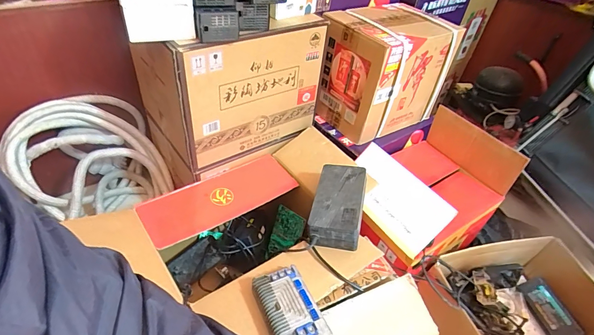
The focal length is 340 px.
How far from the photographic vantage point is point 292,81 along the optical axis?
846mm

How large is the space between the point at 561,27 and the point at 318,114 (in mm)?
1006

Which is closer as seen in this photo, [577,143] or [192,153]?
[192,153]

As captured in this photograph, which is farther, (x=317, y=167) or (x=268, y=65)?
(x=317, y=167)

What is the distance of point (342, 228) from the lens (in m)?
0.67

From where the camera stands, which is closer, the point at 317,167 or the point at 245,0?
the point at 245,0

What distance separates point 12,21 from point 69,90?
0.19 m

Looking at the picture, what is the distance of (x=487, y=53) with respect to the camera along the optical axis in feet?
4.83

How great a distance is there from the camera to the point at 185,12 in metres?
0.60

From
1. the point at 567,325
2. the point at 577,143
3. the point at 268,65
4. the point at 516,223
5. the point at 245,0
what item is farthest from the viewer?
the point at 516,223

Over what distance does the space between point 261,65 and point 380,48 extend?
10.68 inches

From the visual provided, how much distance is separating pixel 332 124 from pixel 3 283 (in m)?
0.85

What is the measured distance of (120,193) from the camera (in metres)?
1.11

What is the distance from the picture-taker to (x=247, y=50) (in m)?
0.71

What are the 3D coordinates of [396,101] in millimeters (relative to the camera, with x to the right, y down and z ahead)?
(270, -180, 913)

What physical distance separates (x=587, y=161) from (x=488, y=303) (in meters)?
0.48

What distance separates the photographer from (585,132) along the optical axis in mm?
944

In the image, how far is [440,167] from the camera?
98.1cm

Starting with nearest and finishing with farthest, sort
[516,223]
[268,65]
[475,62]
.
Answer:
[268,65] → [516,223] → [475,62]

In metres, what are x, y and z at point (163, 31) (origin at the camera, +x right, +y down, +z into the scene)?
(-0.243, -0.245, 0.611)

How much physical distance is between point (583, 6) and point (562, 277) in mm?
958

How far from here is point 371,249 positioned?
2.338ft

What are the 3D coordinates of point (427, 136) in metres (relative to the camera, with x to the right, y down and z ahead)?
(0.400, -0.095, 1.036)
